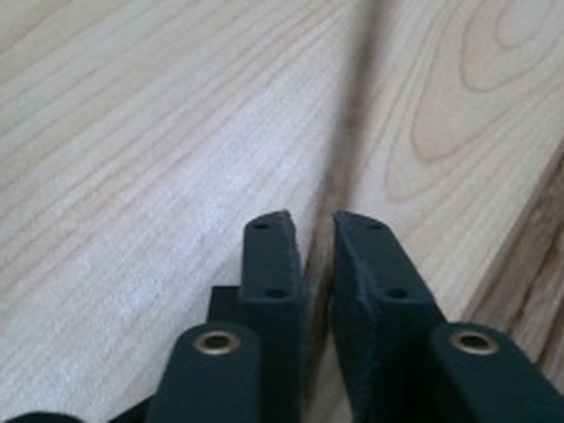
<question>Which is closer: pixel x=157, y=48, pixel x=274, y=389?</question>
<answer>pixel x=274, y=389</answer>
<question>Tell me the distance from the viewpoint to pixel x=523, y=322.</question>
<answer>about 11.0 cm</answer>
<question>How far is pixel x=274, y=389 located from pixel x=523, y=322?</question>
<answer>about 6.1 cm</answer>
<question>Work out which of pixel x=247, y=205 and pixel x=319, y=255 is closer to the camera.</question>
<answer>pixel x=319, y=255</answer>
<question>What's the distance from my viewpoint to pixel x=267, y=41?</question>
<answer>about 15.4 cm</answer>
